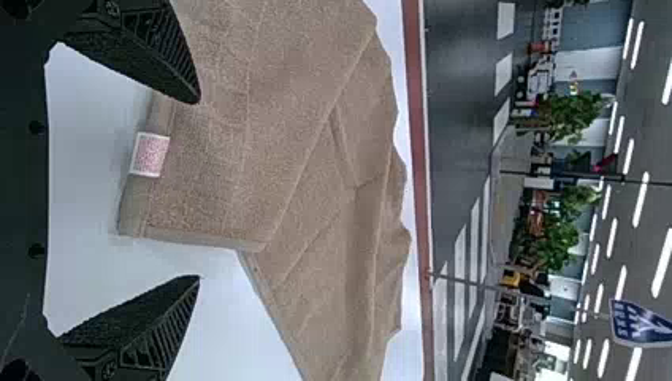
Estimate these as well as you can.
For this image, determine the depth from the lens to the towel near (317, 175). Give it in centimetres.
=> 36.9 centimetres
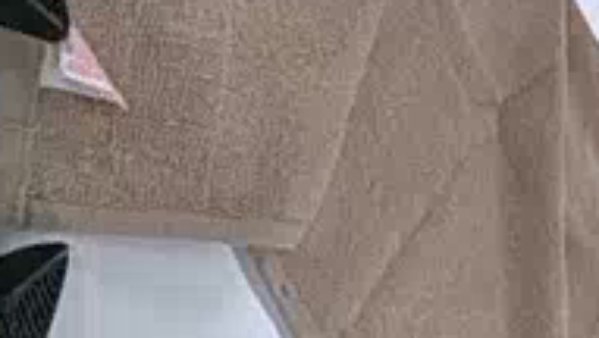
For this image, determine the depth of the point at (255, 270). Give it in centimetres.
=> 25.8 centimetres
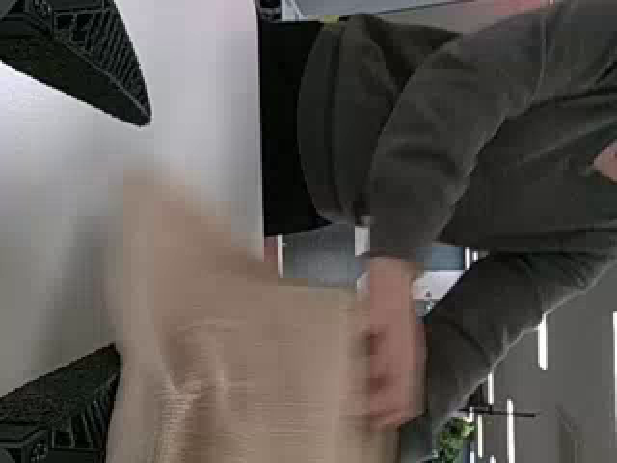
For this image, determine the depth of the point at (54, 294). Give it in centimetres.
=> 25.5 centimetres
